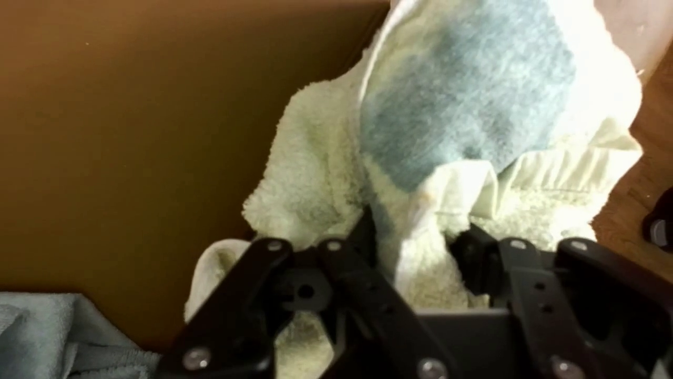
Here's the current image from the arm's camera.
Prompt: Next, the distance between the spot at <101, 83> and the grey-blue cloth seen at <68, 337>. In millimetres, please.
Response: 240

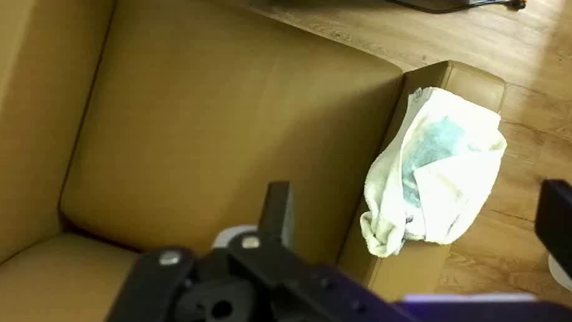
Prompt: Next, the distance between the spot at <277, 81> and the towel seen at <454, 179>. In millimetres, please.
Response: 388

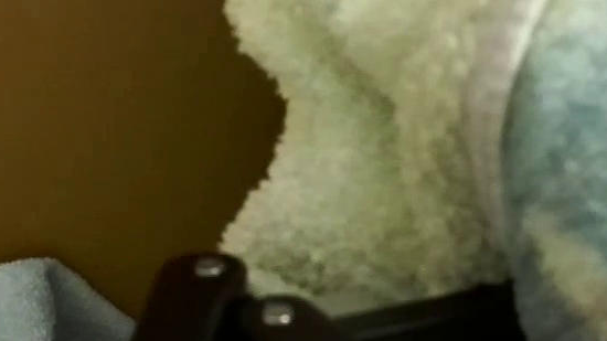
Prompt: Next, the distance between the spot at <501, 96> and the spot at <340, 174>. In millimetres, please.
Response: 38

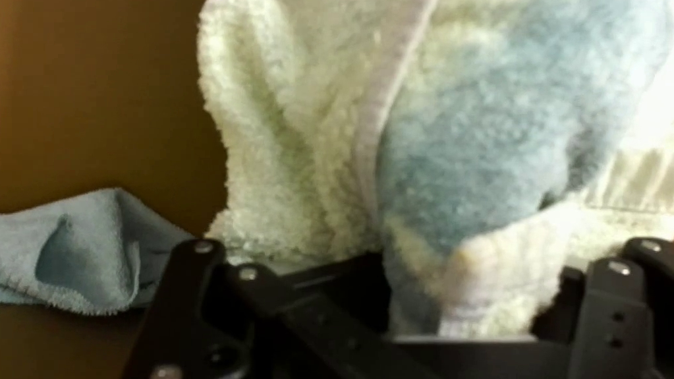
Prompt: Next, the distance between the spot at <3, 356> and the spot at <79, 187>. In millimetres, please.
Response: 131

